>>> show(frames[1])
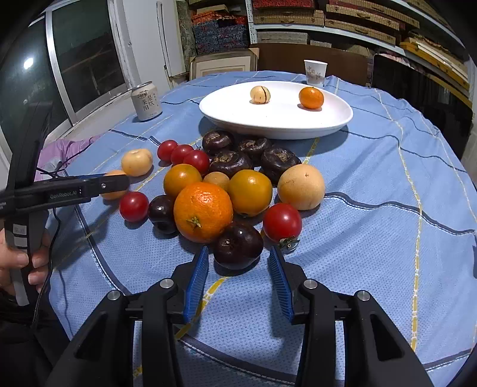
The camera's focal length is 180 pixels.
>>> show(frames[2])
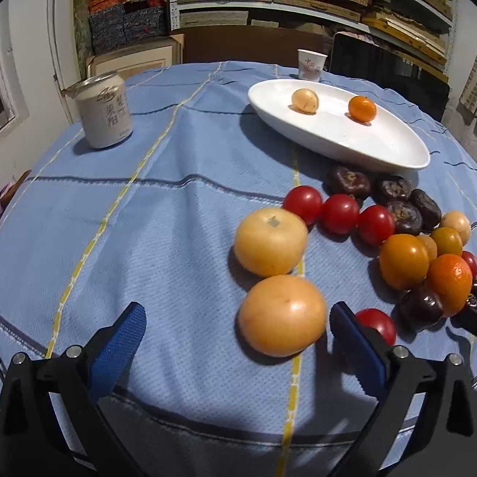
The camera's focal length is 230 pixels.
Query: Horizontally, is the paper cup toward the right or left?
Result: Right.
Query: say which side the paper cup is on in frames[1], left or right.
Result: Right.
